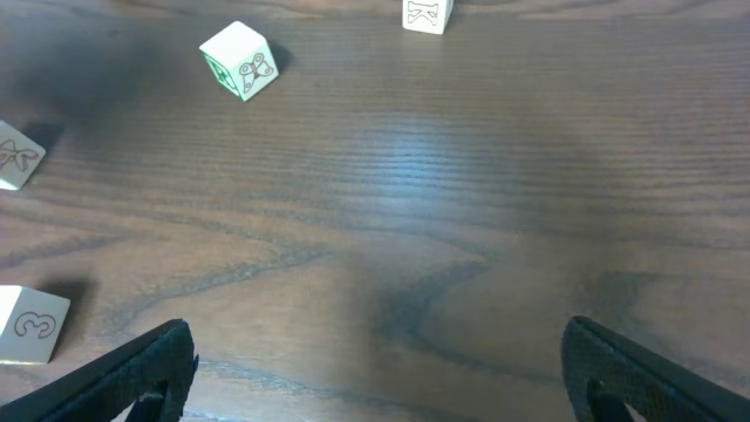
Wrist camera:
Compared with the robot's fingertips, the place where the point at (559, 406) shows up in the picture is lower.
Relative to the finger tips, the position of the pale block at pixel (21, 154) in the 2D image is higher.
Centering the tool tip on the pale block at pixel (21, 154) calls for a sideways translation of 21 cm left.
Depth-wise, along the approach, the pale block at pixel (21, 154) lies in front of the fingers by 15 cm.
